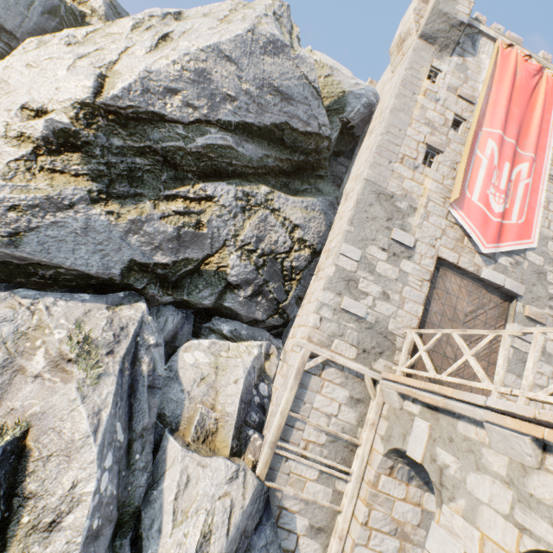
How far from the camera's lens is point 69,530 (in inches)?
155

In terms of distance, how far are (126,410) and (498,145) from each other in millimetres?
13392

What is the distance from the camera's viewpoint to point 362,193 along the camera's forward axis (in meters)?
8.46

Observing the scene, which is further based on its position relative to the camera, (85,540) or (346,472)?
(346,472)

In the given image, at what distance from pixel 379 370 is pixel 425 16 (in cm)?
1274

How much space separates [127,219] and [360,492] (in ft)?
28.4

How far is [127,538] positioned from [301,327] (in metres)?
5.55

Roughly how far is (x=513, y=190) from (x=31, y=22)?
62.2ft

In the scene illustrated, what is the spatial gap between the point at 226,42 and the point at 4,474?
11.2 metres

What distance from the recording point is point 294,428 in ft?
22.2

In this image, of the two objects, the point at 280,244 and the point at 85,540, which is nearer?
the point at 85,540

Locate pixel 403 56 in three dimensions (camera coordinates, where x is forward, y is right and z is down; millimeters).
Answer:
(10977, 5025, -8730)

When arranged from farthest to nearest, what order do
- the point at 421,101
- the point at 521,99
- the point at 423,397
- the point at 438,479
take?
the point at 521,99 → the point at 421,101 → the point at 423,397 → the point at 438,479

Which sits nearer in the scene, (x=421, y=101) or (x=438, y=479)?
(x=438, y=479)

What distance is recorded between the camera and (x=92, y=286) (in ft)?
24.0

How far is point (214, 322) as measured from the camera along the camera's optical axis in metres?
8.67

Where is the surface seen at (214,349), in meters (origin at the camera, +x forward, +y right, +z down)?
(7.85, -1.75, 2.07)

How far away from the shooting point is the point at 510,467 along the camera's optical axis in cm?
393

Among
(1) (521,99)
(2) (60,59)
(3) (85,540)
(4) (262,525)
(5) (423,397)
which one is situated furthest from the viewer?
(1) (521,99)

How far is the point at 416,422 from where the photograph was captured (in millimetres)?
5738

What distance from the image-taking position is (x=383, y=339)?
7660 mm

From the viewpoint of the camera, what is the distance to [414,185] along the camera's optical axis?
8883 millimetres

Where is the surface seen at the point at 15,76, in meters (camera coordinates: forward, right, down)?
(7.87, -7.44, -5.69)
